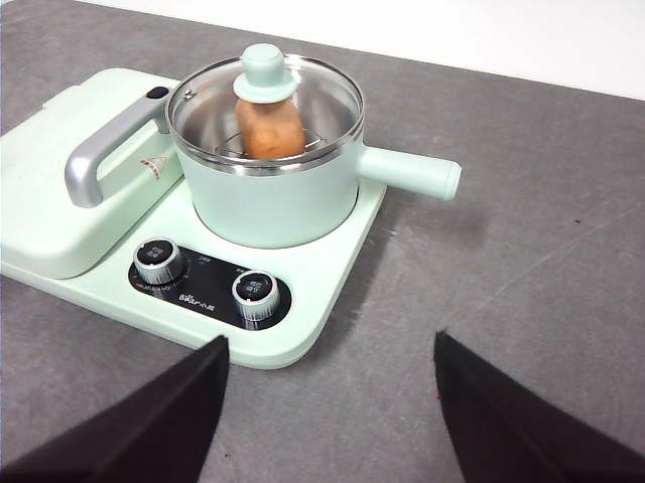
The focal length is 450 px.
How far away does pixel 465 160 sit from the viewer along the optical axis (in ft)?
1.80

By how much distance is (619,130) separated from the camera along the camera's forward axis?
595mm

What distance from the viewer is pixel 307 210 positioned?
359 mm

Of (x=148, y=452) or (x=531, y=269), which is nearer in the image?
(x=148, y=452)

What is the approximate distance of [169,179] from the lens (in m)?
0.42

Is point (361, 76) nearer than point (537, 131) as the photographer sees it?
No

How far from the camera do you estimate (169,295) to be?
1.128 feet

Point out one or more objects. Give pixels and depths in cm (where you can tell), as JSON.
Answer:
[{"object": "glass lid", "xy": [264, 101]}, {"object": "small steamer", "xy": [273, 196], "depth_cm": 33.8}, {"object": "orange-brown potato", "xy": [270, 127], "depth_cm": 36.2}]

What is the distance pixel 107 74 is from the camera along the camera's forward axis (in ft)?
1.64

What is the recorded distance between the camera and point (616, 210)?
1.618 ft

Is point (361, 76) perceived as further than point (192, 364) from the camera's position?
Yes

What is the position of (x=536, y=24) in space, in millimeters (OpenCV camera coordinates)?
(287, -301, 635)

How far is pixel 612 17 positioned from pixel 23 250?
71.8 cm

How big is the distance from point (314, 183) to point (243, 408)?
17.9 centimetres

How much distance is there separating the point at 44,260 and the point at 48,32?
625 millimetres

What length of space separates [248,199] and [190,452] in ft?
0.84

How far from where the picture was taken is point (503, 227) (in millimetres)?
476

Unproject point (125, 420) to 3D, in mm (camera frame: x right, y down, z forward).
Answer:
(-36, 31, 80)
